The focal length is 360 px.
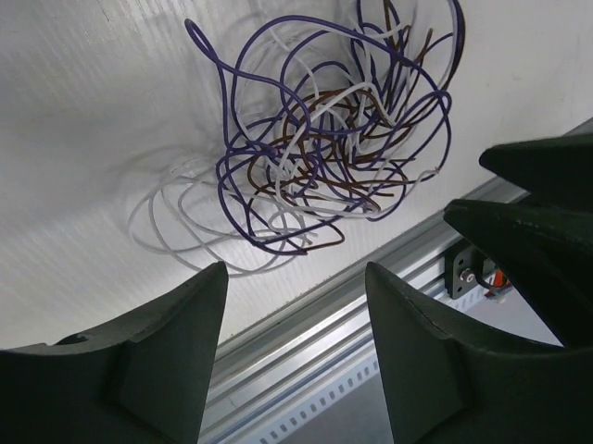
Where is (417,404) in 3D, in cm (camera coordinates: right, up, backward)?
(3.0, -4.0, -8.1)

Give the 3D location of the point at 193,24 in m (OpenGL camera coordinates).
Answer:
(-0.038, 0.086, -0.150)

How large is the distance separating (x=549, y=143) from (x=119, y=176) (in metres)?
0.19

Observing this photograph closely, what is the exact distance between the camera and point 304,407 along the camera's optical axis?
0.35 m

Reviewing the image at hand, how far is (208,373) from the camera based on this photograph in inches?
4.70

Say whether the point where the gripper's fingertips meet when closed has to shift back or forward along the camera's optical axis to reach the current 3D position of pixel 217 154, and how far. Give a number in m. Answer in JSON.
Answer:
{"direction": "forward", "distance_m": 0.034}

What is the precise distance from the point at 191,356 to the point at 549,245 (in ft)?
0.41

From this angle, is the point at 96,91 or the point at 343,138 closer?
the point at 96,91

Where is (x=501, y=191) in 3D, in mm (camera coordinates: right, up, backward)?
(192, 36, -315)

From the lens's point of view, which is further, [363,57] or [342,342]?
[342,342]

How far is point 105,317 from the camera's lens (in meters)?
0.20

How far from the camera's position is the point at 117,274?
19.4 centimetres

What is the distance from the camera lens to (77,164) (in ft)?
0.52

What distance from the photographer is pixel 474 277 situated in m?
0.35

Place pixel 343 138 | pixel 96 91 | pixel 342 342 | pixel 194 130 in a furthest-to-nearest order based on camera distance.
pixel 342 342
pixel 343 138
pixel 194 130
pixel 96 91

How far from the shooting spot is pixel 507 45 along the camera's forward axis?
23.1 cm

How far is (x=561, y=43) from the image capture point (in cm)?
25.0

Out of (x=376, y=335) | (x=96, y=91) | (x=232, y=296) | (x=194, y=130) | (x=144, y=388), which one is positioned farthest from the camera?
(x=232, y=296)

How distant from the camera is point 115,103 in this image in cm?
15.3

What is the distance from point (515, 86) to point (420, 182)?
9.8 centimetres

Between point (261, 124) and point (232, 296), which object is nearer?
point (261, 124)

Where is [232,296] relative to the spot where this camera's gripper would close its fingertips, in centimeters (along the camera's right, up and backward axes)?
(-3.4, -2.6, -8.8)

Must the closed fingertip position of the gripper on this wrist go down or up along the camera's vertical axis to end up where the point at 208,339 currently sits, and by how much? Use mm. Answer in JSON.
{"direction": "down", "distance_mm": 18}

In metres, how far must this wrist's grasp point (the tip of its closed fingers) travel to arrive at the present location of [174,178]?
0.08

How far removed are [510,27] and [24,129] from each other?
0.27 m

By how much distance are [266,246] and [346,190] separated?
6.2 centimetres

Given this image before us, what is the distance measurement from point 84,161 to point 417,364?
0.505ft
